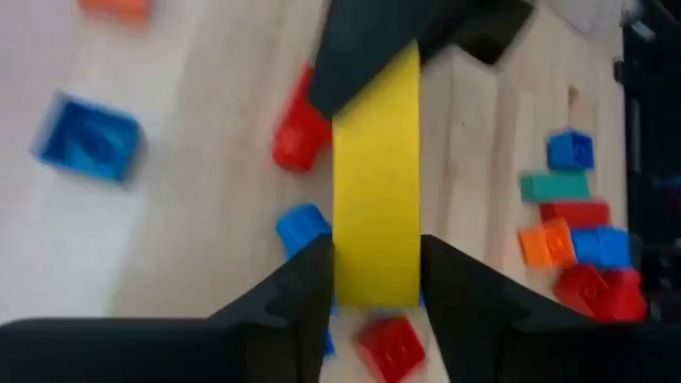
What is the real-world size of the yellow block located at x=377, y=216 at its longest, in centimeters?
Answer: 6.4 cm
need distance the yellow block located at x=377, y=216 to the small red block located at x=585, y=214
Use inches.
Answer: 11.3 in
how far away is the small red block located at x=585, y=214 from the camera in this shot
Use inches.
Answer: 11.7 in
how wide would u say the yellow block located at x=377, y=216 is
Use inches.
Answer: 0.9 in
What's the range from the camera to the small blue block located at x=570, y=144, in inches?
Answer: 11.6 in
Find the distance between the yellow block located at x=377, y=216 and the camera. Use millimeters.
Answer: 96 mm
